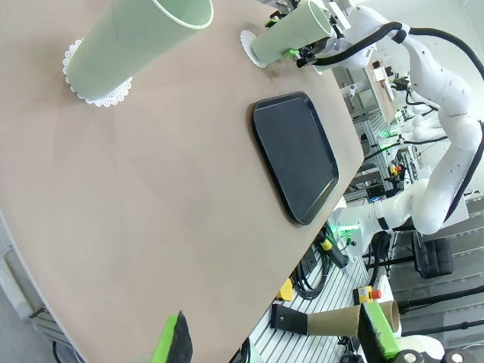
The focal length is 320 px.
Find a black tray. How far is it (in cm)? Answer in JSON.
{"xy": [289, 135], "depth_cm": 69.1}
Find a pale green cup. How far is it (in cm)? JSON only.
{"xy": [305, 25], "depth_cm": 57.1}
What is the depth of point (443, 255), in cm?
318.6
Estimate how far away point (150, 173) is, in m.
0.358
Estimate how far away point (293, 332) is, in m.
0.760
